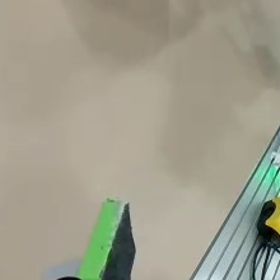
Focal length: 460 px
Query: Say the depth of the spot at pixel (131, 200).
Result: ~43 centimeters
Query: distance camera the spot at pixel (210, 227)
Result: ~51 centimeters
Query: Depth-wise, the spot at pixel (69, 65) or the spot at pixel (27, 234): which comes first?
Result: The spot at pixel (27, 234)
